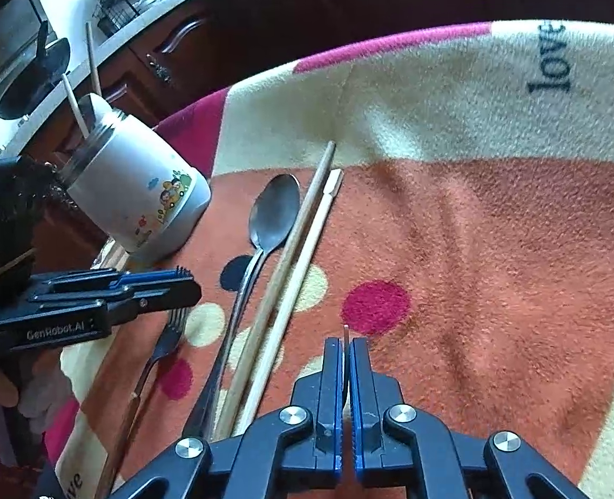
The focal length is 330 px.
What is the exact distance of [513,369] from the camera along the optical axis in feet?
0.332

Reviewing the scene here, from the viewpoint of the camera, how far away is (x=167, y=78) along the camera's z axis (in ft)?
2.749

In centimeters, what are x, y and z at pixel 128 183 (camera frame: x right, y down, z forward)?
(-14.7, -5.5, 24.4)

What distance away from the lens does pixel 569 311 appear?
0.327ft

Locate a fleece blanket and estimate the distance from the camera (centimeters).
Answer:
[524,259], 12.2 centimeters

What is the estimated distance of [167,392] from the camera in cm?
19.2

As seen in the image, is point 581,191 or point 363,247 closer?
point 581,191

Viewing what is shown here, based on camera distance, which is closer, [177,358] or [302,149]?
[177,358]

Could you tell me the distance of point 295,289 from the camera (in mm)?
181

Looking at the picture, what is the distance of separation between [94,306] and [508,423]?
19.1 cm

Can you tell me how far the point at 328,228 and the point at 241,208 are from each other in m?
0.096

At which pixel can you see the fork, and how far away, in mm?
[156, 356], 215 mm

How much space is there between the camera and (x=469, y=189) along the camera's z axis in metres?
0.153

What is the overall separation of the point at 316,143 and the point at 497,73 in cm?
13.9

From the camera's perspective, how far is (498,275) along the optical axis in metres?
0.125

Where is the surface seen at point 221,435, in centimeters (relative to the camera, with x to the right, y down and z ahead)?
(-4.6, 9.4, 14.9)

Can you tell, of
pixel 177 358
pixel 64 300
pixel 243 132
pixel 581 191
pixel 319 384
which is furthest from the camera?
pixel 243 132

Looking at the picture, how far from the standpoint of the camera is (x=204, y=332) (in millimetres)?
204

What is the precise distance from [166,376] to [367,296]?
0.484ft

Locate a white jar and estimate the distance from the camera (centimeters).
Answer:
(140,189), 25.0 centimeters
